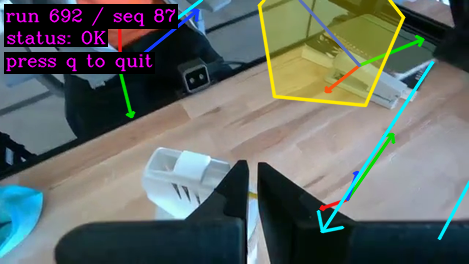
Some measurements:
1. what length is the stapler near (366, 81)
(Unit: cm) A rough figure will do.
12
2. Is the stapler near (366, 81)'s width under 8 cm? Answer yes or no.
yes
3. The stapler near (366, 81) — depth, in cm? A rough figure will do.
39
